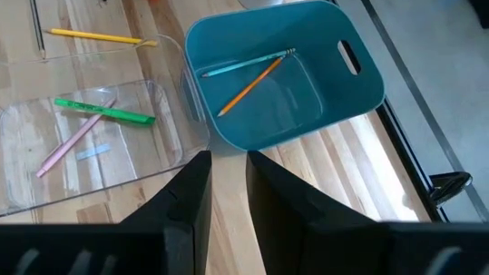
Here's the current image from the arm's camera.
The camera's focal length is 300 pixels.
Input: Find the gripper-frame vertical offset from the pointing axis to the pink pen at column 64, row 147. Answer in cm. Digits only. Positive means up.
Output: -12.8
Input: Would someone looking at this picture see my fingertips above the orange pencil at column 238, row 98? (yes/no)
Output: No
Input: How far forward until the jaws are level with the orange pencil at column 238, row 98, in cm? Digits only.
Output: 37.1
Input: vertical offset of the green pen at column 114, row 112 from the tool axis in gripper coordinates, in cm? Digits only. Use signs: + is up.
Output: -9.4
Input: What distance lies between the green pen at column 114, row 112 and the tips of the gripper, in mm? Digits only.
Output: 345
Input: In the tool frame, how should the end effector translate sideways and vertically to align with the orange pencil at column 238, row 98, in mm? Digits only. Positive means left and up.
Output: (-44, -94)
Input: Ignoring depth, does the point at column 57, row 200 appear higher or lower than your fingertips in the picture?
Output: Lower
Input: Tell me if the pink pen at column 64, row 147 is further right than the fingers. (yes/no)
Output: No
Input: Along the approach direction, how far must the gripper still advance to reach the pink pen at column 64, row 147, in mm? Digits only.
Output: 259
